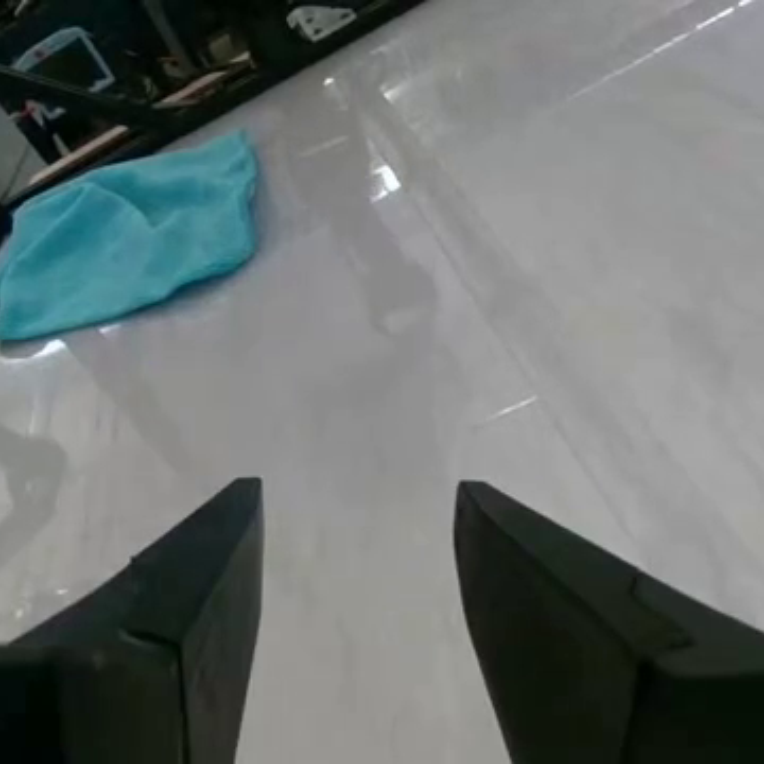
how much further does the gripper need to advance to be level with the cloth near (134, 232)
a) 17in b) 10in
a) 17in
Can you confirm the cloth near (134, 232) lies to the right of the end effector?
a) Yes b) No
b) No
